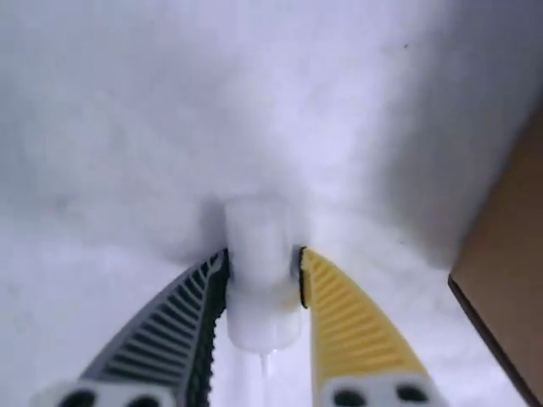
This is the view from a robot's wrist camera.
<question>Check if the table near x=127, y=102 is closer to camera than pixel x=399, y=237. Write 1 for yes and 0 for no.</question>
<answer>1</answer>
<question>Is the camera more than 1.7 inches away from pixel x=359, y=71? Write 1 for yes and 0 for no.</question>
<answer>1</answer>
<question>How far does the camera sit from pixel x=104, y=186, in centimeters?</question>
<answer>11.3</answer>
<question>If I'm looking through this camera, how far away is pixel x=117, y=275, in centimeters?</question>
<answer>12.5</answer>
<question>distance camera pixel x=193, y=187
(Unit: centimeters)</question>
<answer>11.5</answer>
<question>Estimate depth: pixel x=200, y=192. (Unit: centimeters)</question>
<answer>11.5</answer>
